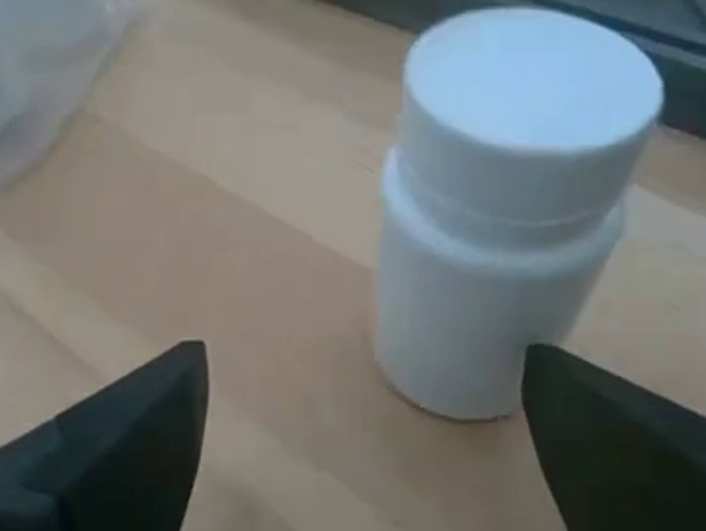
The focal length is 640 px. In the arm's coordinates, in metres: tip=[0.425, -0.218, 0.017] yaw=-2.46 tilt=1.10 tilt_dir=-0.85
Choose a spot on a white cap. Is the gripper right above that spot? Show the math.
White cap: at (533, 89)
Going straight down, the gripper lands at: (372, 457)
Error right in the image ≈ 0.024 m
Error up in the image ≈ 0.017 m
Image right, in the arm's axes = (cos(yaw), sin(yaw)) = (cos(-2.46), sin(-2.46)) = (-0.777, -0.630)
Image up, in the arm's axes = (-sin(yaw), cos(yaw)) = (0.630, -0.777)
Move = error right × image right + error up × image up = 0.024 × (-0.777, -0.630) + 0.017 × (0.630, -0.777) = (-0.008, -0.028) m
Goal = tip + move = (0.425, -0.218) + (-0.008, -0.028) = (0.417, -0.246) m
Distance to move = √((-0.008)² + (-0.028)²) = 0.029 m
Lined up (within 0.02 m)? 0.029 ≥ 0.02, so no
